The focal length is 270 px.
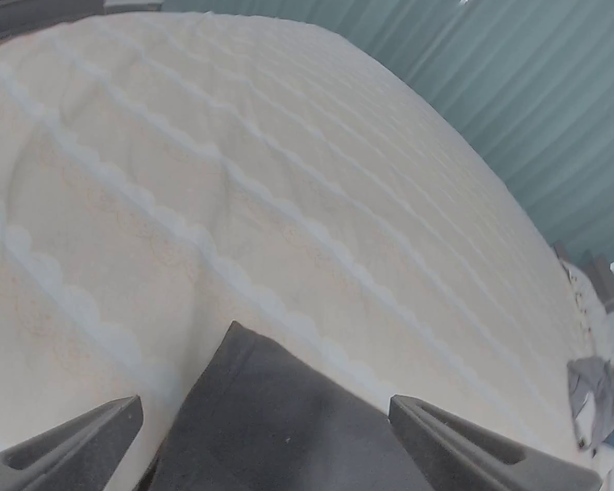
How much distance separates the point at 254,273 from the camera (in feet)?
0.552

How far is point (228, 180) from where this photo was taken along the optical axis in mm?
197

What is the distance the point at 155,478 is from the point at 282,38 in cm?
72.3

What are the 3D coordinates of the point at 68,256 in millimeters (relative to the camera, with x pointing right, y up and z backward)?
(-124, -3, -109)

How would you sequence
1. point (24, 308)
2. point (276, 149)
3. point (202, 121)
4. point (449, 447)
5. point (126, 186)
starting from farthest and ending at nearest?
1. point (276, 149)
2. point (202, 121)
3. point (126, 186)
4. point (24, 308)
5. point (449, 447)

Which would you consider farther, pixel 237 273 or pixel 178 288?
pixel 237 273

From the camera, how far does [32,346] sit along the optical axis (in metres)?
0.078

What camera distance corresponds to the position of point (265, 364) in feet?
0.426

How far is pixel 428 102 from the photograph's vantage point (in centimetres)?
129.5

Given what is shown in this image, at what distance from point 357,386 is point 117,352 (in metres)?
0.148

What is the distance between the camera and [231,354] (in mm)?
126

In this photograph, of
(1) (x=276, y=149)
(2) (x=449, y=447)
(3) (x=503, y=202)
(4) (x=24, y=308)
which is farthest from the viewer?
(3) (x=503, y=202)

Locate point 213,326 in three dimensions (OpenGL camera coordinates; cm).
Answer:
(-5.0, -4.4, -13.5)

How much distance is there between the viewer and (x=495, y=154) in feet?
4.258

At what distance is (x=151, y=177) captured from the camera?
6.49 inches

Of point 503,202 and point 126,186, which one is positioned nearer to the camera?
point 126,186

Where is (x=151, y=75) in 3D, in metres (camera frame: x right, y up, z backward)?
(-0.151, 0.180, -0.225)

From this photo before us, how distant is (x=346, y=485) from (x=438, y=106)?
1.597 m

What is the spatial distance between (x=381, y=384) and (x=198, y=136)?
24.2cm

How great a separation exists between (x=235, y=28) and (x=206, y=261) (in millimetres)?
507

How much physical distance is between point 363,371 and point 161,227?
16.4 centimetres

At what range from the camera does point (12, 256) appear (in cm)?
8.8

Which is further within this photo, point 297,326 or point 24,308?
point 297,326
